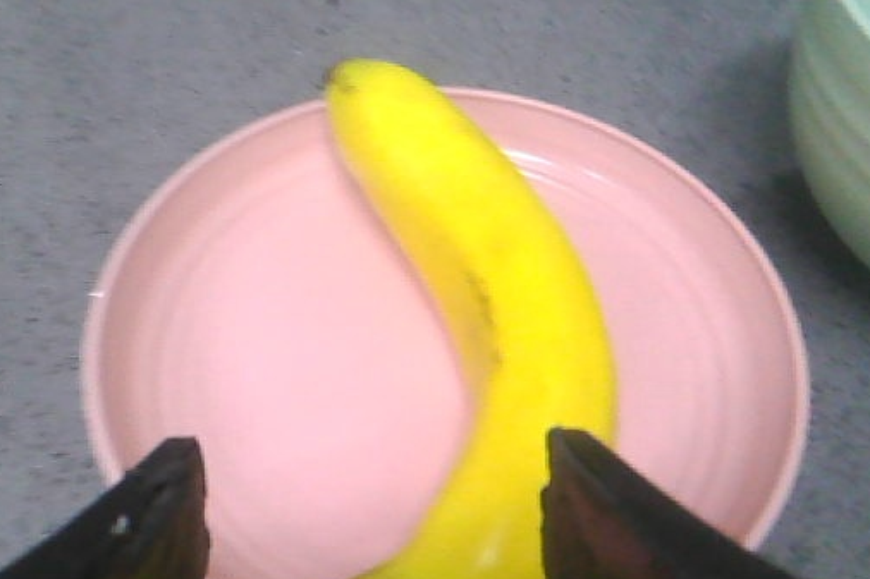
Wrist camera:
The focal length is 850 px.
Point to the plate, then give the depth in mm. -> (253, 378), 253 mm
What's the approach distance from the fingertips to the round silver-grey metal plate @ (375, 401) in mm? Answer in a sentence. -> I don't see the round silver-grey metal plate anywhere in the frame.
